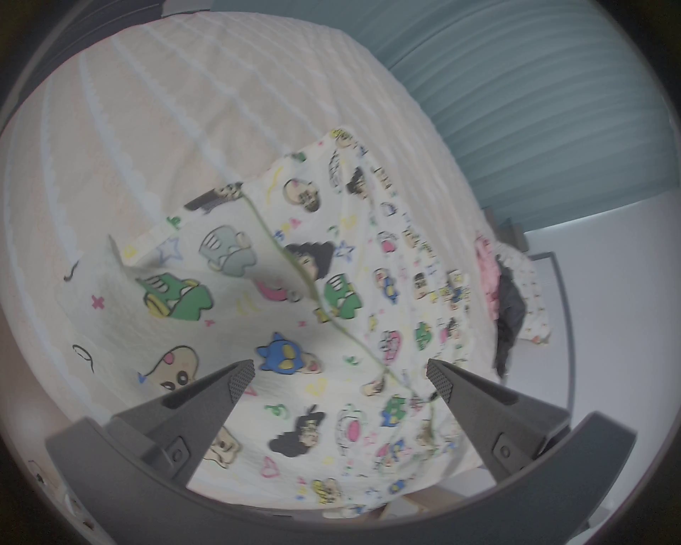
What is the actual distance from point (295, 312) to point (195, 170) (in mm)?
162

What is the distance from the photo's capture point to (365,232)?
231 mm

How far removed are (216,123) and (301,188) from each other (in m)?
0.13

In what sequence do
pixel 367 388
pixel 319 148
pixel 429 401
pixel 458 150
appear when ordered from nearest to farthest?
pixel 367 388 < pixel 319 148 < pixel 429 401 < pixel 458 150

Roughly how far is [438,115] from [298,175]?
132.9cm

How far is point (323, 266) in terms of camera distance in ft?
0.59

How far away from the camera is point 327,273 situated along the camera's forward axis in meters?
0.18

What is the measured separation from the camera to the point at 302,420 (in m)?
0.14

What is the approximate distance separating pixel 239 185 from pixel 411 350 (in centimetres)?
30.6

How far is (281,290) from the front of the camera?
157 millimetres

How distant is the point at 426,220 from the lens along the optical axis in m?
0.38

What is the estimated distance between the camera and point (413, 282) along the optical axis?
290 mm

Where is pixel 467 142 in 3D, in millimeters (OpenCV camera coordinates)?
(870, -886, 925)

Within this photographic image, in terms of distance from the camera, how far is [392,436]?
20.1cm

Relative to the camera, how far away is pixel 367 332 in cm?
20.4

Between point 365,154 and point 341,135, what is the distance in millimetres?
56

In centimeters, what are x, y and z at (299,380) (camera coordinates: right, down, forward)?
(-3.6, 9.7, 14.9)

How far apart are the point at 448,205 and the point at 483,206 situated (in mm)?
1283

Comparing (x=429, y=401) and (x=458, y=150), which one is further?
(x=458, y=150)

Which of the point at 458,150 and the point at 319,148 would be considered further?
the point at 458,150

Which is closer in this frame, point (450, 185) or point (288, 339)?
point (288, 339)

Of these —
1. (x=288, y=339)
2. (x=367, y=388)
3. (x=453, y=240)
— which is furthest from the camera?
(x=453, y=240)

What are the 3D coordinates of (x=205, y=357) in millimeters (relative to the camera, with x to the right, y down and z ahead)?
(-95, 60, 105)
